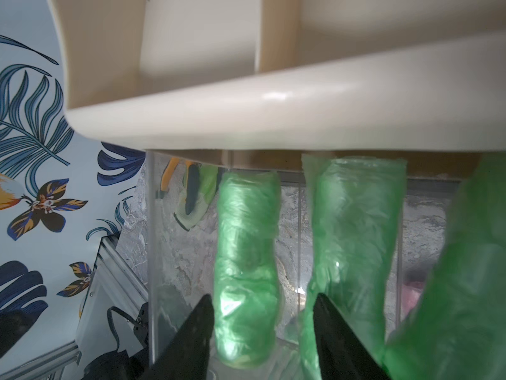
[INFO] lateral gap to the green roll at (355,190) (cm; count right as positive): 3.7
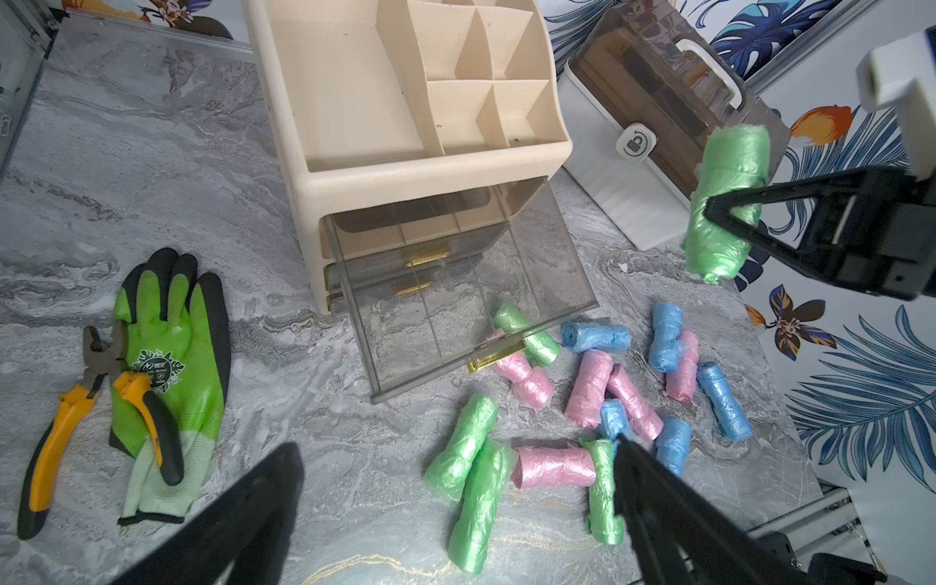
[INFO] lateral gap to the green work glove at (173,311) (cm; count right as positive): -29.2
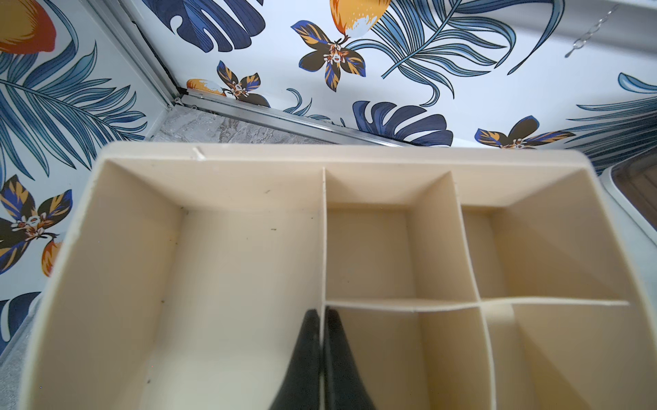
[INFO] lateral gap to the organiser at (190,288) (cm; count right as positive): -7.8
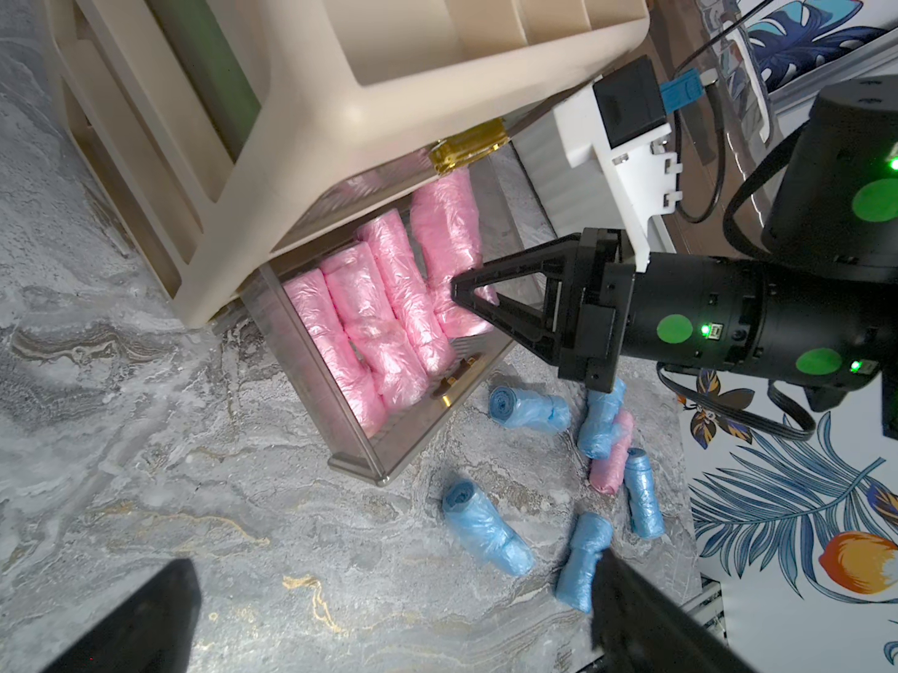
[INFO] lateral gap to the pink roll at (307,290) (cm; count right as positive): -5.3
